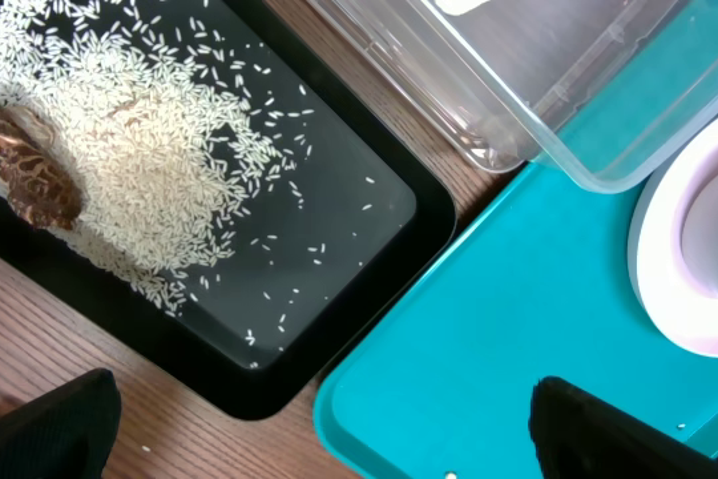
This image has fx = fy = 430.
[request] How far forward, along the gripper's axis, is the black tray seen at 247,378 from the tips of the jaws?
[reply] approximately 15.2 centimeters
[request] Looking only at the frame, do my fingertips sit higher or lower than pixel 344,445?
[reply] higher
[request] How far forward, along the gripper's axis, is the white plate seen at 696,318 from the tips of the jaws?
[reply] approximately 19.1 centimeters
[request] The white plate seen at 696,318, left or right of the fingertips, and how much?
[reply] right: 27.6 centimeters
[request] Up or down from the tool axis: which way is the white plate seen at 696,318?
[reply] down
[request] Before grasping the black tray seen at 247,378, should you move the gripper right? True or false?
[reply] false
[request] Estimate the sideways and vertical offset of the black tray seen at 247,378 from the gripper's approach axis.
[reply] left: 5.3 centimeters; down: 14.2 centimeters
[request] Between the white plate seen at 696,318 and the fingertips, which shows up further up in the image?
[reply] the white plate seen at 696,318
